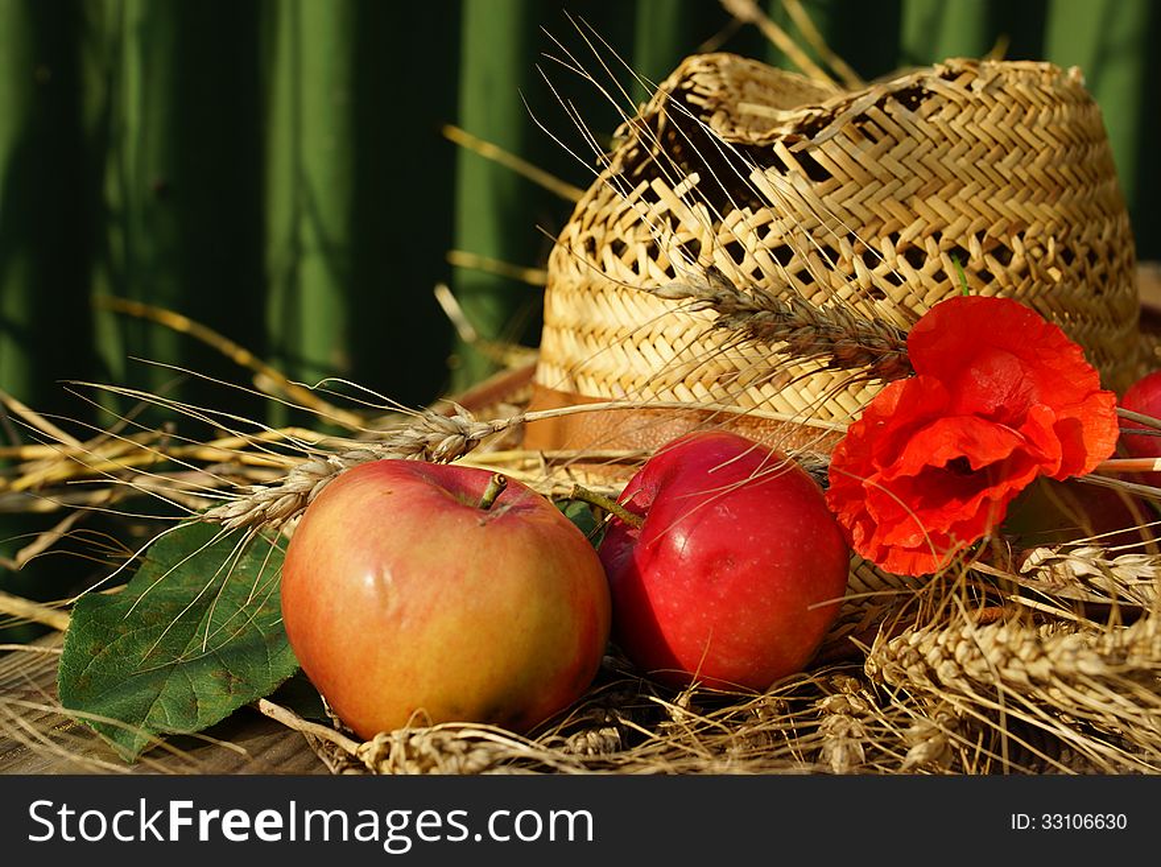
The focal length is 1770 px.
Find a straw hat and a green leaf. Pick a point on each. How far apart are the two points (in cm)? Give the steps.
Straw hat: at (826, 239), depth ≈ 49.7 cm
Green leaf: at (180, 638), depth ≈ 47.2 cm
Gap in the image plane ≈ 20.6 cm
Depth gap = 49.7 − 47.2 = 2.5 cm
Distance = √(gap in the image plane² + depth gap²) = √(20.6² + 2.5²) = 20.8 cm
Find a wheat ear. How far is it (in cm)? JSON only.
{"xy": [797, 325], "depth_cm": 43.4}
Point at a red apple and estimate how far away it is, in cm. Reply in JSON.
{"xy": [441, 601], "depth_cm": 40.8}
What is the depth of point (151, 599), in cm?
48.0
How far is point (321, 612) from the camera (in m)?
0.418
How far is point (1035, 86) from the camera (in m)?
0.533
